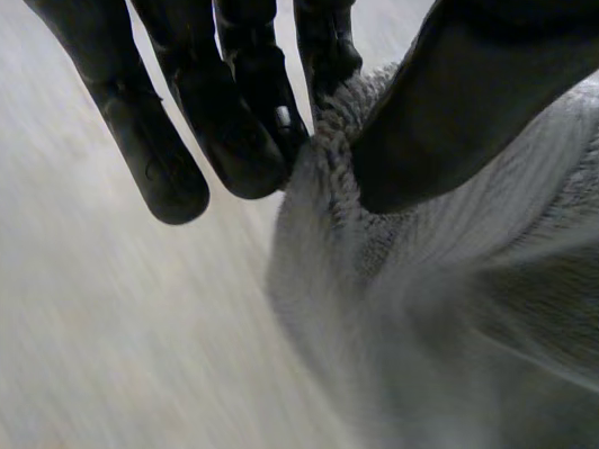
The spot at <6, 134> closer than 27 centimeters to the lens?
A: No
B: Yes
A
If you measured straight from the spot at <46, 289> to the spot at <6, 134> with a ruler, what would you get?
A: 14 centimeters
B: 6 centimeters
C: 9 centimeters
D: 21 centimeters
D
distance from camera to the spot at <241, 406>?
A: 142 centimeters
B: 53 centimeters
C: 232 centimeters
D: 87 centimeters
B
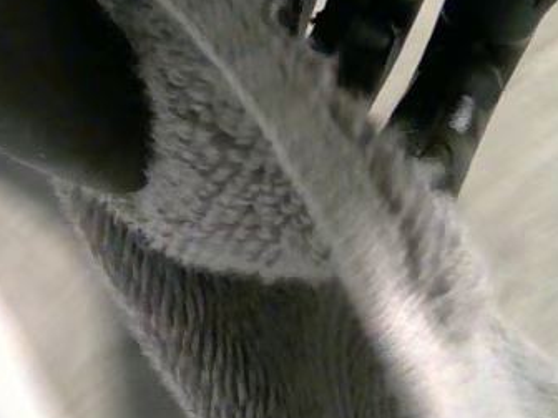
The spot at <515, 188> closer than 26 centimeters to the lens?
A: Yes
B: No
B
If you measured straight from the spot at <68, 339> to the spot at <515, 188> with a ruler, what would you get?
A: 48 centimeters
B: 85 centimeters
A
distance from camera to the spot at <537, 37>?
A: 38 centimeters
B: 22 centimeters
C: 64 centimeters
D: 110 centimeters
C
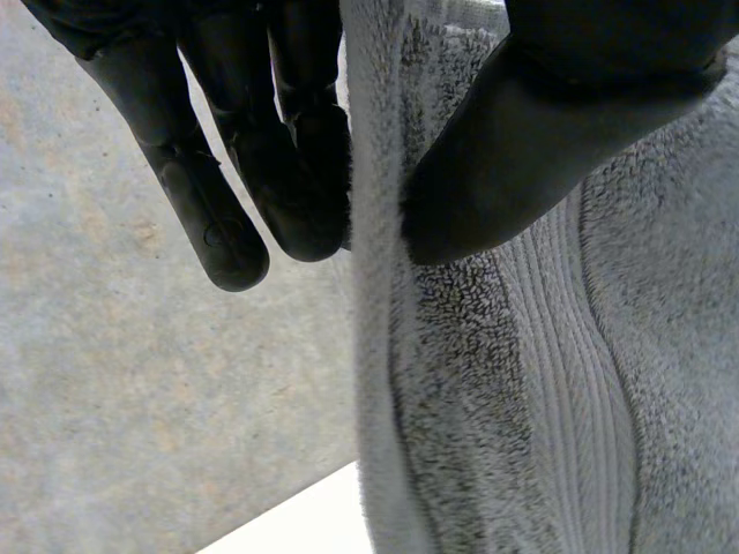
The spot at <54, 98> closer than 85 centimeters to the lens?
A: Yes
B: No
A
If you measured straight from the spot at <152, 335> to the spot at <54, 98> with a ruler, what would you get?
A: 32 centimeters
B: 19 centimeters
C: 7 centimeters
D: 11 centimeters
A
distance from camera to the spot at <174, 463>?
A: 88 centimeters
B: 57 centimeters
B
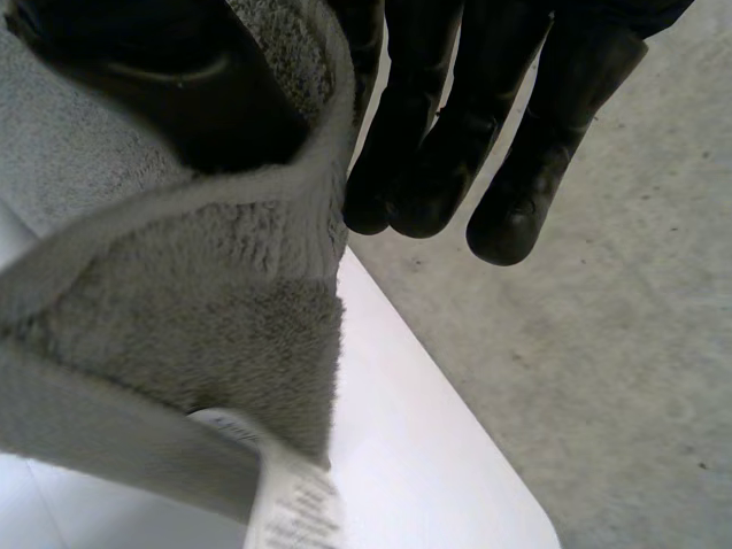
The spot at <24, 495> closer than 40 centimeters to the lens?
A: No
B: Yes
B
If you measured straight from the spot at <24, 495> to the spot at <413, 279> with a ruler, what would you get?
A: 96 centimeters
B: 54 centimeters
B
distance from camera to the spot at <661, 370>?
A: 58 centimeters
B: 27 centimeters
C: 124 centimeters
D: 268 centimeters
A
